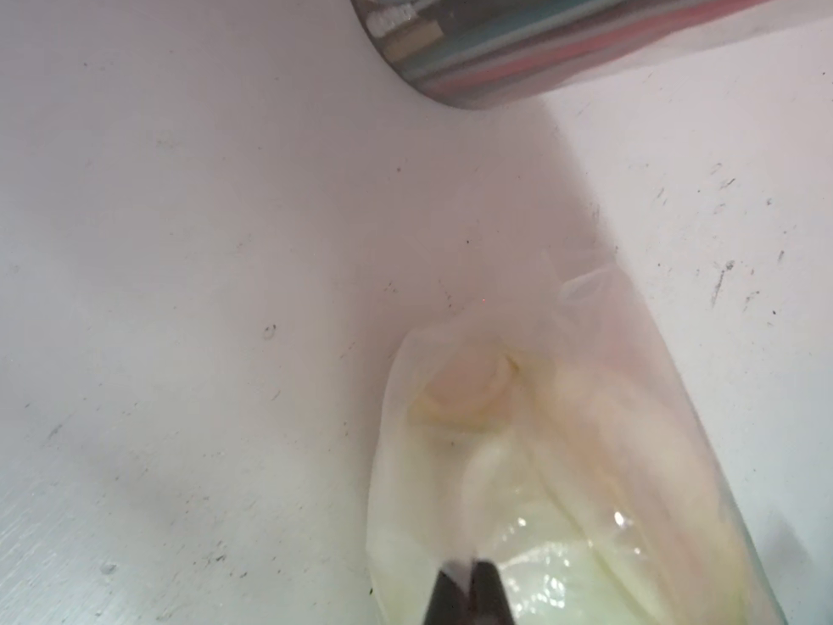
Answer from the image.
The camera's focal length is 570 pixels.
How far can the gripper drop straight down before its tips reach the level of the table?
0.090 m
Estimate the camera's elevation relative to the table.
0.166 m
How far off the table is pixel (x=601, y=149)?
0.000 m
